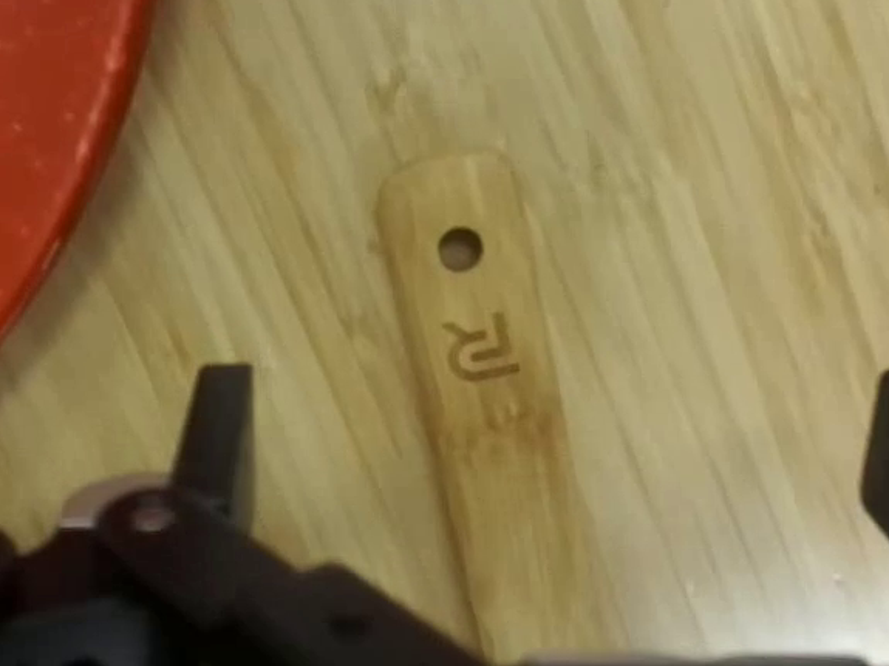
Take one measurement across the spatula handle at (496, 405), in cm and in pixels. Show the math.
Physical span ~ 2.6 cm
Edge pixels: (421, 422), (560, 391)
Apparent span = sqrt((560 - 421)**2 + (422 - 391)**2) = 142 px
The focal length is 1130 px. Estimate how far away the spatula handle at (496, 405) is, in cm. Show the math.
Distance = focal length * physical span / apparent span = 1130 * 2.6 / 142 = 20.7 cm
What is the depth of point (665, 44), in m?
0.206
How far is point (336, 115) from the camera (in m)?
0.206
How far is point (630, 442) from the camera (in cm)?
21.8
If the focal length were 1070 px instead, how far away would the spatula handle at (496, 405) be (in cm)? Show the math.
Distance = focal length * physical span / apparent span = 1070 * 2.6 / 142 = 19.6 cm
